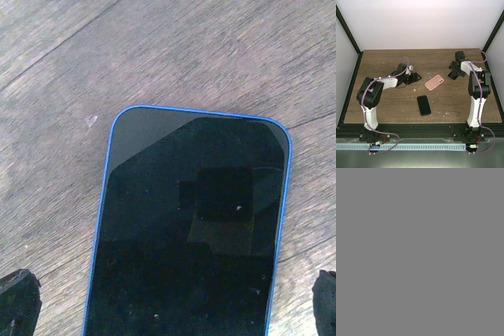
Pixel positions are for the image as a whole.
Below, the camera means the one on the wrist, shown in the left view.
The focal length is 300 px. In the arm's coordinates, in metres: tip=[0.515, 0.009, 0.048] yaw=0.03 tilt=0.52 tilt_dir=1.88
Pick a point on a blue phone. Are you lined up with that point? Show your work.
Blue phone: pixel (188, 229)
Spot straight below the gripper: (184, 274)
Error right in the picture ≈ 0.002 m
Error up in the picture ≈ 0.017 m
Picture right, in the arm's axes = (cos(yaw), sin(yaw)) = (cos(0.03), sin(0.03)) = (1.000, 0.030)
Picture up, in the arm's axes = (-sin(yaw), cos(yaw)) = (-0.030, 1.000)
Move = error right * picture right + error up * picture up = 0.002 * (1.000, 0.030) + 0.017 * (-0.030, 1.000) = (0.001, 0.017) m
Target = tip + move = (0.515, 0.009) + (0.001, 0.017) = (0.516, 0.026) m
Distance to move = sqrt(0.001^2 + 0.017^2) = 0.017 m
Lined up (within 0.02 m)? 0.017 < 0.02, so yes
